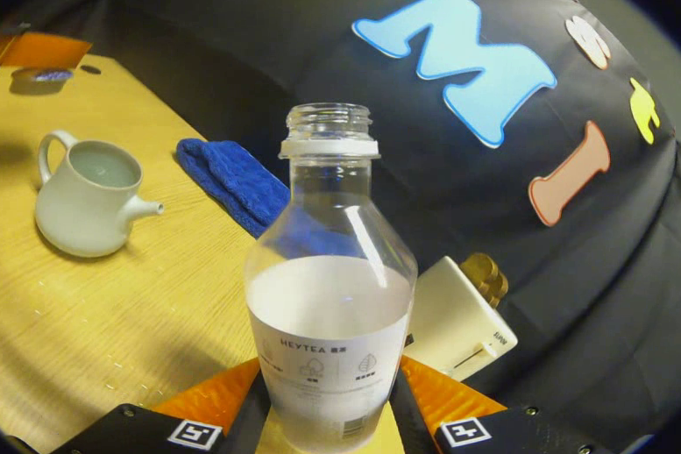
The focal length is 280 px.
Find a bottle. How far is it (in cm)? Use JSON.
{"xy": [330, 272], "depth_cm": 7.6}
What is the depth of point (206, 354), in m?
0.175
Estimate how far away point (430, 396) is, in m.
0.090
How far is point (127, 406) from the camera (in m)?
0.061
